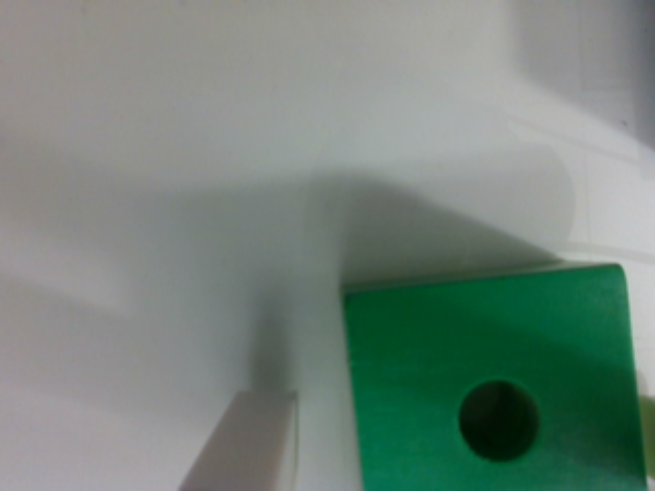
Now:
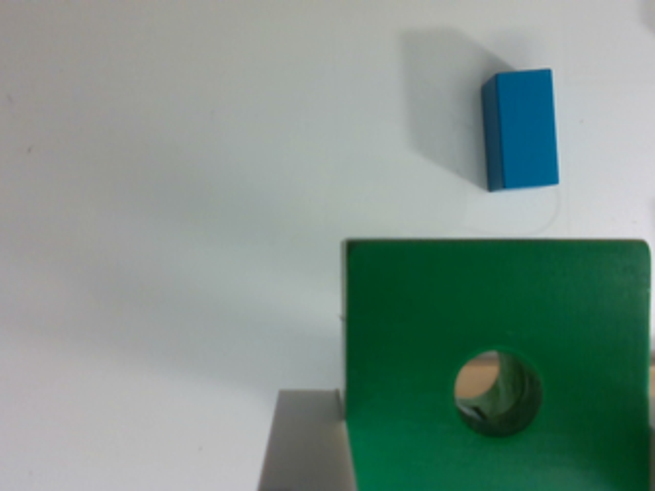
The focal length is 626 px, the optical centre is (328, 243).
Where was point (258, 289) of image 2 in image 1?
[185, 388]
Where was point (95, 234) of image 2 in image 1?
out of view
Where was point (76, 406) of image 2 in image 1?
out of view
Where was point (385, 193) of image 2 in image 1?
[465, 172]
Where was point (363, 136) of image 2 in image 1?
[415, 46]
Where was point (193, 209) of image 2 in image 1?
[37, 211]
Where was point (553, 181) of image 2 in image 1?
out of view
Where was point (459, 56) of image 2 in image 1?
out of view
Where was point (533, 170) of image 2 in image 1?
out of view
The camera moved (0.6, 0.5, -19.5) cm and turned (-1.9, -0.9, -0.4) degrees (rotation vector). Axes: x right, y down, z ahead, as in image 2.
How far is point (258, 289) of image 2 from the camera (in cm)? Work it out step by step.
In image 1: (185, 388)
Lens distortion: small
Corrected for the turn = (185, 388) rotated by (1.9, 0.9, 0.4) degrees = (195, 365)
Disparity in y = 365 − 289 = 76 px
Pixels from centre = 365 − 243 = 122 px
Depth = (focal length × move down − pixels from centre × move ahead) ÷ disparity = (626 × 0.5 − 122 × (-19.5)) ÷ 76 = (313 − (-2379)) ÷ 76 = 2692 ÷ 76 = 35.4 cm
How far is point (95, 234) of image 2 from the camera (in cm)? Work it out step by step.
In image 1: out of view, so can't triangulate
Depth by eye ≈ 35.8 cm
